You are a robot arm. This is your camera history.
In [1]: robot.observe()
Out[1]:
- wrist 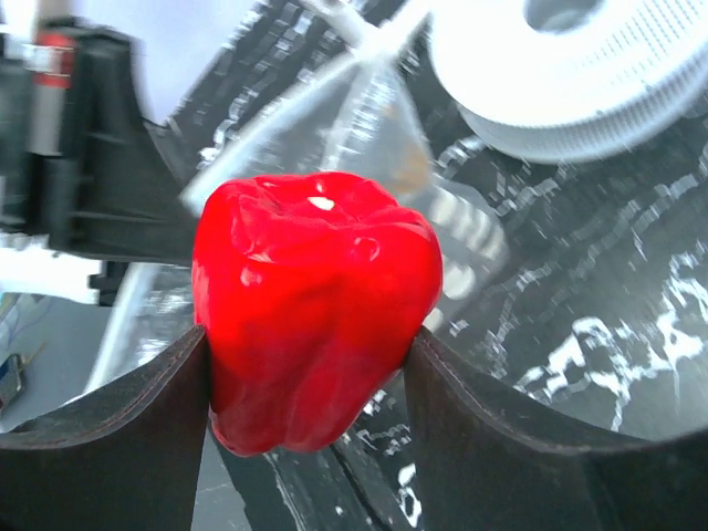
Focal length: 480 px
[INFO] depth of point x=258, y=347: 12cm
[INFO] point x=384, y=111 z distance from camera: 22cm
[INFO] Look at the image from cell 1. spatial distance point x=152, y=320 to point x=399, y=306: 18cm
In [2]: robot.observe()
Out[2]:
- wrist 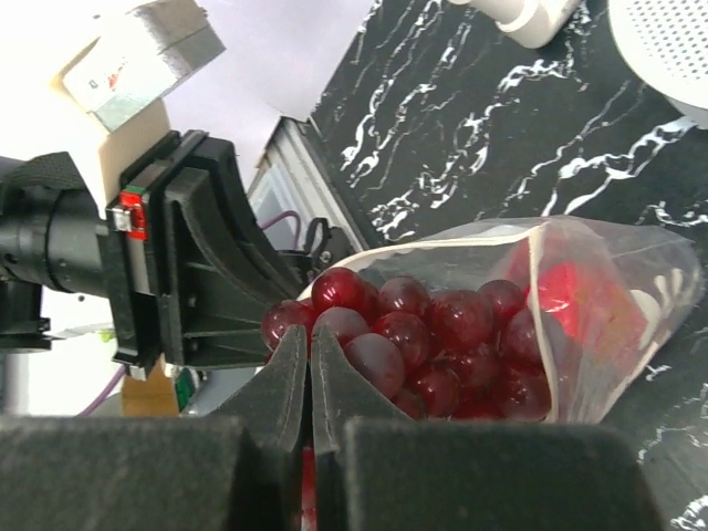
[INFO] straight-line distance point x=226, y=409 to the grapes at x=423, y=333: 9cm
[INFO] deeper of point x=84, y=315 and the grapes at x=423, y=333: Point x=84, y=315
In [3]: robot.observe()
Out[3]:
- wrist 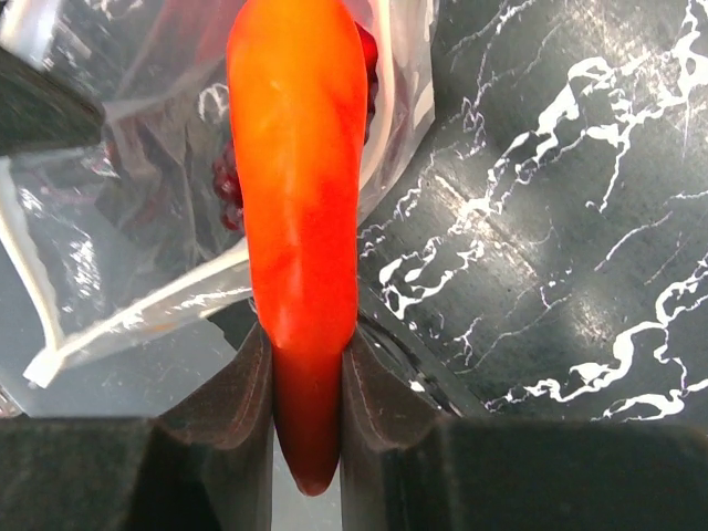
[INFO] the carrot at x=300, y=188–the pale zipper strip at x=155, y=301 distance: 10cm
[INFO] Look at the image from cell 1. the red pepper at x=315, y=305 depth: 11cm
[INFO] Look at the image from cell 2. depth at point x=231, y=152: 21cm
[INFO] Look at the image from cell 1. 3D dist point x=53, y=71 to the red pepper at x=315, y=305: 15cm
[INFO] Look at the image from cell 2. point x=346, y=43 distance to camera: 63cm
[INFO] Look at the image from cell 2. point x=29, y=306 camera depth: 43cm
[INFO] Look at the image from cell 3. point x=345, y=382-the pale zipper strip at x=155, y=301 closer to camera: Point x=345, y=382
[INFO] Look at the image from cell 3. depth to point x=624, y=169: 30cm
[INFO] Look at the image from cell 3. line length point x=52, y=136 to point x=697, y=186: 33cm
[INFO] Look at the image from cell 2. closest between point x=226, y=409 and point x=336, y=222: Point x=226, y=409
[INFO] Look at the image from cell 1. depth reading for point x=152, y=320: 25cm
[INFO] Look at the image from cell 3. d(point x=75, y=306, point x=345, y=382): 14cm
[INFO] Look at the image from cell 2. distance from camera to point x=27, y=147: 57cm
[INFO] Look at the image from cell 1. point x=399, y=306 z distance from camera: 12cm
